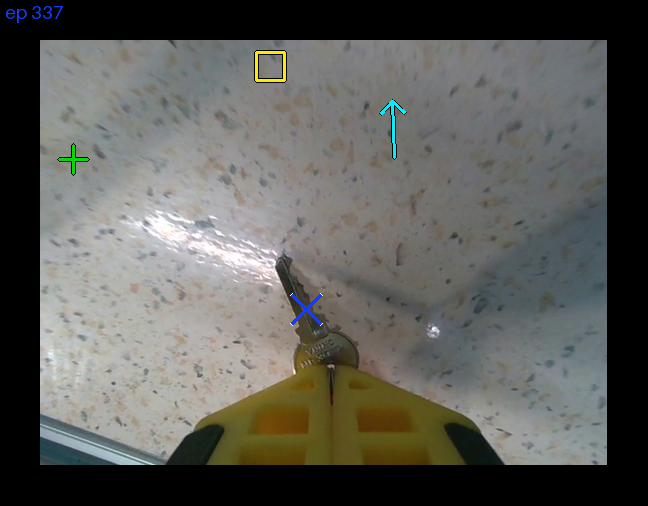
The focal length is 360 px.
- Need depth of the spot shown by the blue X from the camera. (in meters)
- 0.103 meters.
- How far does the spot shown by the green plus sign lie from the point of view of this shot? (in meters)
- 0.098 meters.
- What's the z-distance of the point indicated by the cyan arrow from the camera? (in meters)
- 0.083 meters.
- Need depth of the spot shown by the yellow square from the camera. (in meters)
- 0.084 meters.
